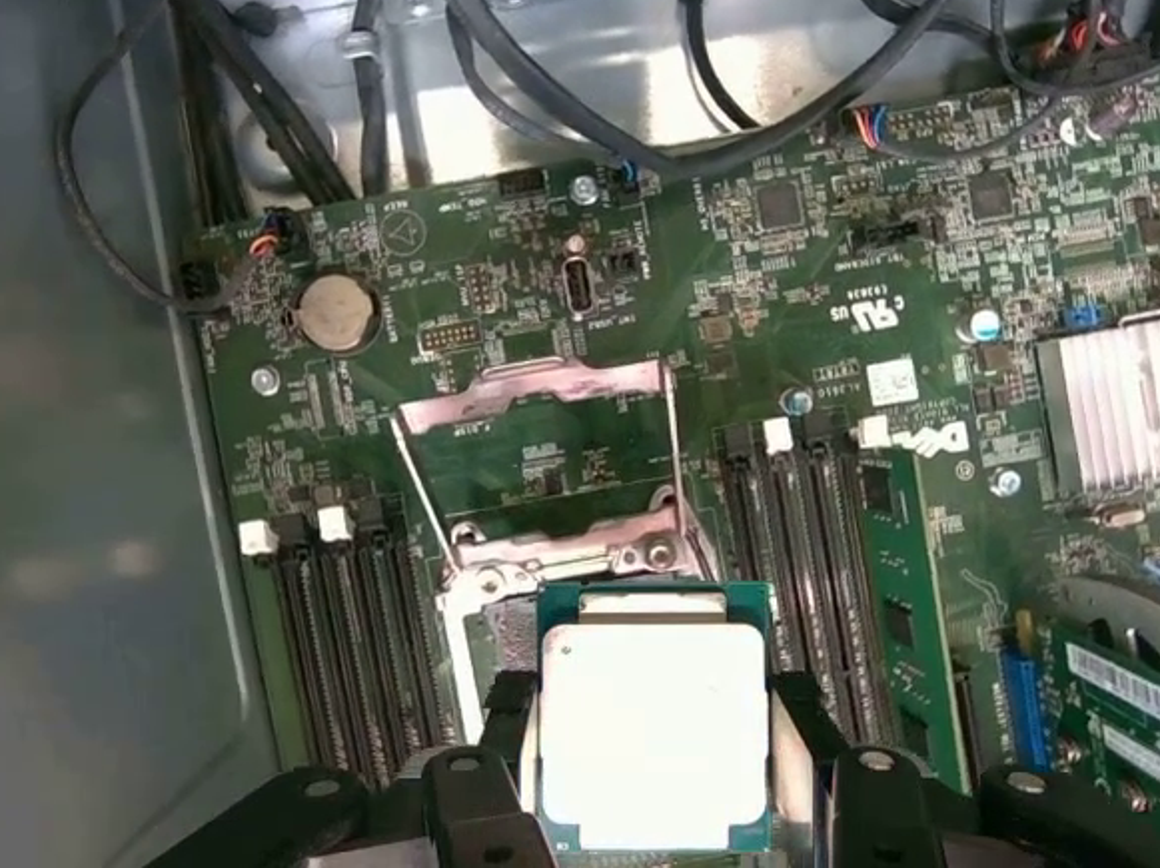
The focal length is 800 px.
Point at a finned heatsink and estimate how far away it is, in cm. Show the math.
Pixel: (1139, 394)
Opposite edges: (1126, 326), (1151, 480)
Size in pixels = √((1151 - 1126)² + (480 - 326)²) = 156 px
True size ≈ 4.1 cm
Depth = focal length × true size / size in pixels = 800 × 4.1 / 156 = 21.0 cm
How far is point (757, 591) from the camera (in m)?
0.16
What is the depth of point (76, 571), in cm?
15.6
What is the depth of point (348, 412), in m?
0.22
